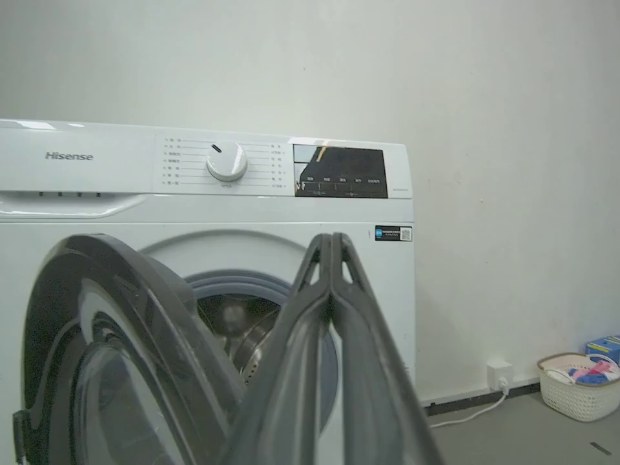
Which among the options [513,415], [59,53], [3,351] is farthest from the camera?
[513,415]

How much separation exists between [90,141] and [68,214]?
0.103 m

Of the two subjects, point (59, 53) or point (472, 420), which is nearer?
point (59, 53)

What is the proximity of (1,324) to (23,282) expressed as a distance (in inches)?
2.24

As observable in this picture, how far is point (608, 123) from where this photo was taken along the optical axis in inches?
46.95

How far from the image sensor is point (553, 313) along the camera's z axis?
3.945ft

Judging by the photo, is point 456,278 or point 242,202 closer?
point 242,202

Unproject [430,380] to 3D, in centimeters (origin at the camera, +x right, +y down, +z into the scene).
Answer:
(43.7, 54.2, 111.8)

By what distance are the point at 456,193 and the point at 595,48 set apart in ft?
3.093

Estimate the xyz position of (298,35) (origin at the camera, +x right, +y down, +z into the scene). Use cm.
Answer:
(-3.8, -63.9, 100.6)

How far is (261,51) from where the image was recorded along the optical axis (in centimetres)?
99.1

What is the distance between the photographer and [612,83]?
1188 millimetres

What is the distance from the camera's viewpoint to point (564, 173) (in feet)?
3.849

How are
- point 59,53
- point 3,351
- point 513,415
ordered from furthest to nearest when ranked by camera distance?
point 513,415 → point 59,53 → point 3,351

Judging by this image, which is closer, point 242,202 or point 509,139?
point 242,202

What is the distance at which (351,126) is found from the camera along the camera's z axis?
3.418ft

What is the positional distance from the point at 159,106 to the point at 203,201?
659 mm

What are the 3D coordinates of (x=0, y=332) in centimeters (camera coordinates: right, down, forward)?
(-37.9, 12.2, 40.3)

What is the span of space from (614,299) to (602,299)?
0.076 m

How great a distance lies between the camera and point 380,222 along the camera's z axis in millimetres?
498

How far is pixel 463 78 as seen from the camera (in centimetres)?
109.2

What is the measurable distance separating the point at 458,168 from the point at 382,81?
41.6 cm

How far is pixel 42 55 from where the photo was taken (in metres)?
0.901
